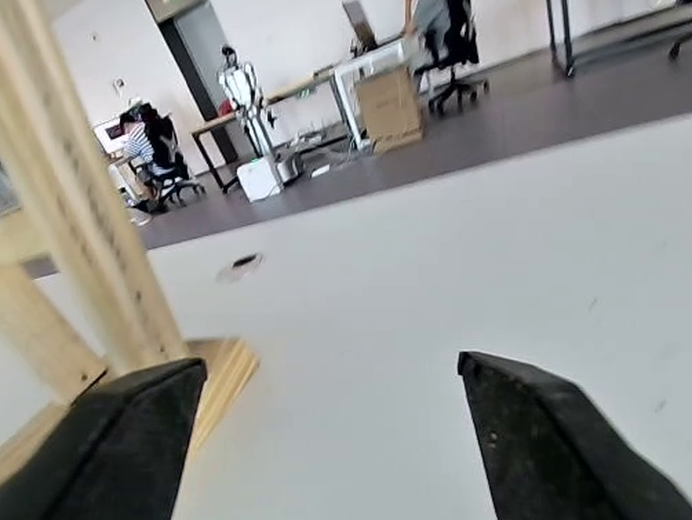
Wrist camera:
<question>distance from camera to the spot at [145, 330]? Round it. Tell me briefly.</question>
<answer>Roughly 8in from the viewpoint.</answer>
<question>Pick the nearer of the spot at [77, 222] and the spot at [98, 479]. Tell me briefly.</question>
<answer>The spot at [98, 479], by the look of it.</answer>
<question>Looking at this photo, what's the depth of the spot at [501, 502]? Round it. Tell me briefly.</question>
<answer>Roughly 3in.</answer>
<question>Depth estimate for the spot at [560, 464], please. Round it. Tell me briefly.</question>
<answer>Around 2in.</answer>
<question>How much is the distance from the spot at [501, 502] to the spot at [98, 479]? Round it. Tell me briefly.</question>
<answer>Straight line: 3in.</answer>
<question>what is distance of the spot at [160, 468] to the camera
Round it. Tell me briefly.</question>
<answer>Somewhere near 3in.</answer>
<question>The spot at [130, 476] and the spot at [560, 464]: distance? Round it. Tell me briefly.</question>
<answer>Around 3in, point to point.</answer>
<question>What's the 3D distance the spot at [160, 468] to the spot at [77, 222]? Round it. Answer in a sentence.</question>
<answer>They're about 6in apart.</answer>
